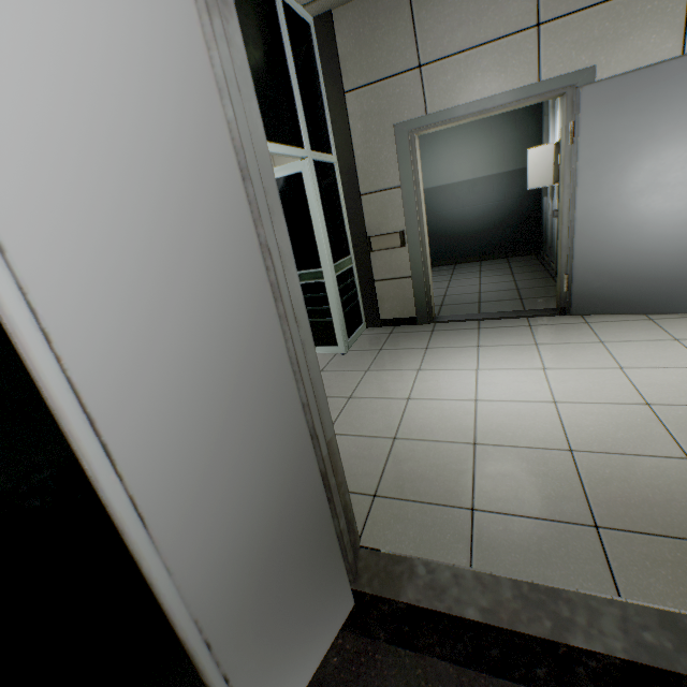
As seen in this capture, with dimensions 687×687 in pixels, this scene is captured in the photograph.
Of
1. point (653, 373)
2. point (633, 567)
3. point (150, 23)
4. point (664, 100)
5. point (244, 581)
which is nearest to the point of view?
point (150, 23)

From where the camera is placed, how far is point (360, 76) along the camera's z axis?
3490 mm

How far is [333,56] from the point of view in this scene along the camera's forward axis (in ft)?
11.4

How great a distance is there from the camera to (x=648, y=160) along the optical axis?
2855 mm

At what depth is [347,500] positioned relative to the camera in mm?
1501

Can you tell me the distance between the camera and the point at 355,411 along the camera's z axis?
2.70 m

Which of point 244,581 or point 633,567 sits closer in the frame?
point 244,581

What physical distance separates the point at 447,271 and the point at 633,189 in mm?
3978

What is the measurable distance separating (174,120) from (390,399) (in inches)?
93.3

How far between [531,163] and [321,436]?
5083 millimetres

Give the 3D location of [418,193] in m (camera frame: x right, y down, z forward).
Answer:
(0.81, -1.62, 3.72)

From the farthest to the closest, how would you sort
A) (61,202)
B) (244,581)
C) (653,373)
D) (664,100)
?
(664,100)
(653,373)
(244,581)
(61,202)

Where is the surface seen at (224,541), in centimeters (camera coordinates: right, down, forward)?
(-30, 49, 86)

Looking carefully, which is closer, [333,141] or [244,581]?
[244,581]

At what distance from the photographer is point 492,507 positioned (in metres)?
1.67

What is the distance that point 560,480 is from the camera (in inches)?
68.5

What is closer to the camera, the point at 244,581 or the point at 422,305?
the point at 244,581

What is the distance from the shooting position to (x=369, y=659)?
1196 millimetres

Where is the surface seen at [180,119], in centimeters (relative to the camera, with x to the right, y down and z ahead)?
(-33, -46, 70)

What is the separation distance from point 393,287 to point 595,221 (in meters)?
2.06

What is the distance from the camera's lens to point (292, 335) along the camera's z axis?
1.08 metres

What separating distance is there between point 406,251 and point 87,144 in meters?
3.70

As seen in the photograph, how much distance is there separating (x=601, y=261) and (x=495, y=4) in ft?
8.01
